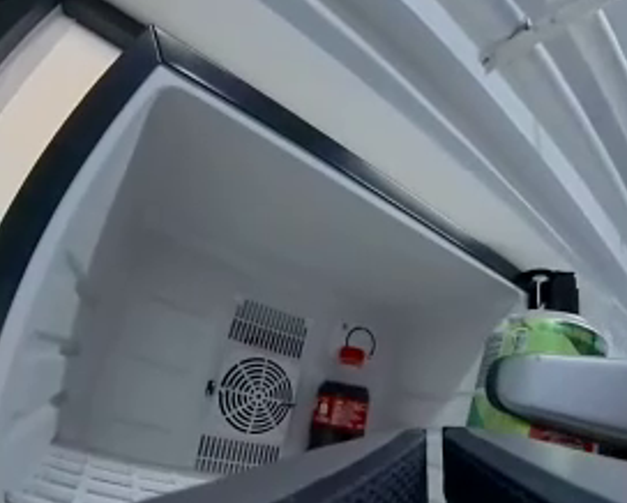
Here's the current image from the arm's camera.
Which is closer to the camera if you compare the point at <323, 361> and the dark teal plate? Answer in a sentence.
I can't spot any dark teal plate.
What's the range from the camera to the point at <406, 340> (centimetres)? Answer in a sentence.
From the viewpoint of this photo, the point at <406, 340> is 44.6 centimetres away.
In terms of distance to the camera, which is greater: the point at <197, 160> or the can? Answer in a sentence.
Ranking the point at <197, 160> and the can by depth, the farther comes out as the point at <197, 160>.
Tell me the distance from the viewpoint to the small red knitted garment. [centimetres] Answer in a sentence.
There isn't a small red knitted garment in this view.
